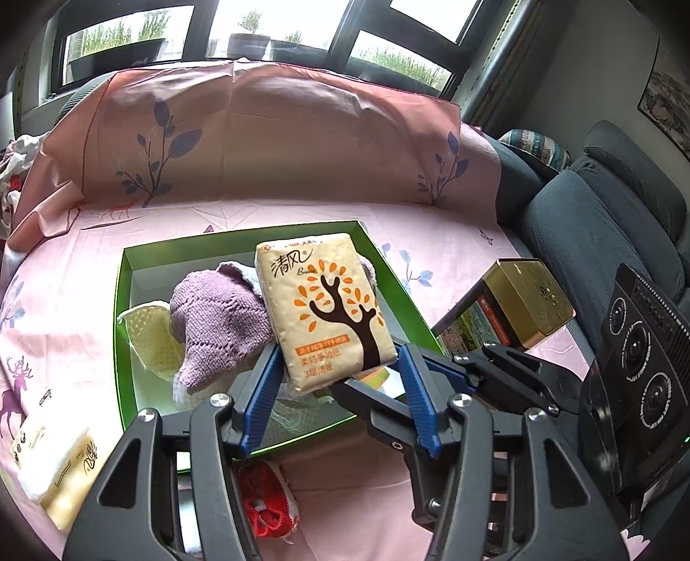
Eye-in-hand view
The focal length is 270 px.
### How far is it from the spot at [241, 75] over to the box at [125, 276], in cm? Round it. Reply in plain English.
Close to 37 cm.

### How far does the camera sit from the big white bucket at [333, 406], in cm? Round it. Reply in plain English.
There isn't a big white bucket in this view.

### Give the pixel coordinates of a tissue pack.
[324, 311]

